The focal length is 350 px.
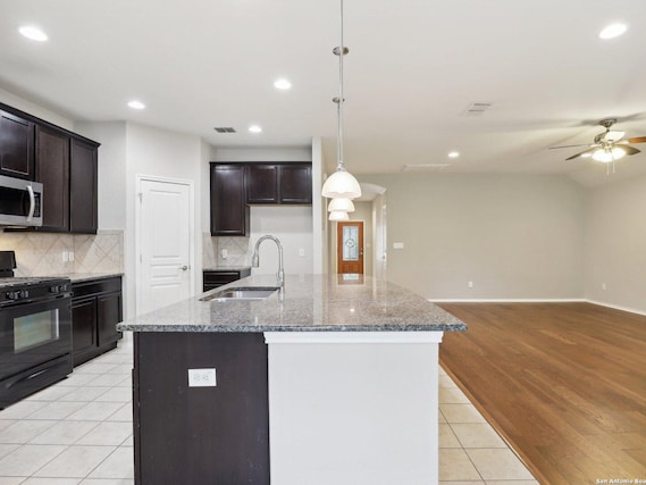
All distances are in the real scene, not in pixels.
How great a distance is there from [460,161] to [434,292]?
2633 mm

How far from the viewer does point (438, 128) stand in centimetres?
436

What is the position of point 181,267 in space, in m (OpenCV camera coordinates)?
(-1.80, 0.32, 4.50)

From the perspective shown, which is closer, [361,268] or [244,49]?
[244,49]

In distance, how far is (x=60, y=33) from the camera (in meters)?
2.46

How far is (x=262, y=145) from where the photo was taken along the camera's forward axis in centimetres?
511

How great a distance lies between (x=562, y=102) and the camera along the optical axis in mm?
3545

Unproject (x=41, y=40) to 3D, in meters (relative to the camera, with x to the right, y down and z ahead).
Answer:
(-2.00, -1.44, 2.54)

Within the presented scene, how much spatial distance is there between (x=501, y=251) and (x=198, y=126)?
603 centimetres

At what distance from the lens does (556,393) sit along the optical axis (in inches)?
109

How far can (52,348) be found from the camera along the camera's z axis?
3081 millimetres

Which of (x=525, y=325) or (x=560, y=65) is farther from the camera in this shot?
(x=525, y=325)

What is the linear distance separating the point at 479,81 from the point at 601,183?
531 centimetres

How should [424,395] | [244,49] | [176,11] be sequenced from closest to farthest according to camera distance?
[424,395]
[176,11]
[244,49]

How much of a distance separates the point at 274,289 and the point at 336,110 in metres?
2.18

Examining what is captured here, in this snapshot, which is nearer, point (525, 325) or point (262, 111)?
point (262, 111)

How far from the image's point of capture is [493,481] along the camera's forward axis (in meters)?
1.76

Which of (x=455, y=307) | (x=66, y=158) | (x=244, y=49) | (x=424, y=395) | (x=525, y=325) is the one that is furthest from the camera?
(x=455, y=307)

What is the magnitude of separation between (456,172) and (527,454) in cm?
580

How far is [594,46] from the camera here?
99.6 inches

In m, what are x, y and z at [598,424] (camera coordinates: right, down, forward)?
(1.84, 1.21, 2.30)

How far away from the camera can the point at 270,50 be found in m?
2.64

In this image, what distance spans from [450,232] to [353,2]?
5.67 metres
